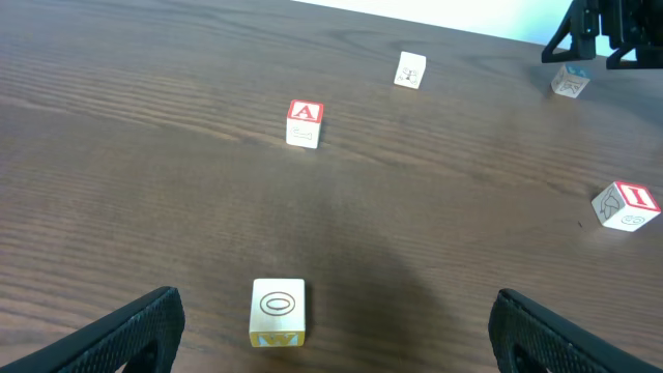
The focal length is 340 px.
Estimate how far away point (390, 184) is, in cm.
29.9
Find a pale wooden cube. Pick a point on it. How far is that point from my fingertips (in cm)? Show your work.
Where the fingertips would meet: at (330, 306), depth: about 9.5 cm
Pale wooden cube: at (572, 78), depth: about 43.2 cm
Ahead = object depth - fingertip depth = 43.2 - 9.5 = 33.7 cm
Right of the fingertips: about 31.0 cm
Down from the fingertips: about -17.5 cm
Straight-line distance = sqrt(ahead^2 + right^2 + down^2) = sqrt(33.7^2 + 31.0^2 + (-17.5)^2) = 49.0 cm
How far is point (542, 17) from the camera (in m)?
0.533
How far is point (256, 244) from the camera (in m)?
0.243
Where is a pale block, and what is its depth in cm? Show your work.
Pixel: (410, 68)
Edges: (398, 67), (423, 73)
Size in the image = sqrt((423 - 398)^2 + (73 - 67)^2) = 26 px
Physical size: about 3.0 cm
Distance from the camera = focal length * physical size / size in the image = 340 * 3.0 / 26 = 39.2 cm
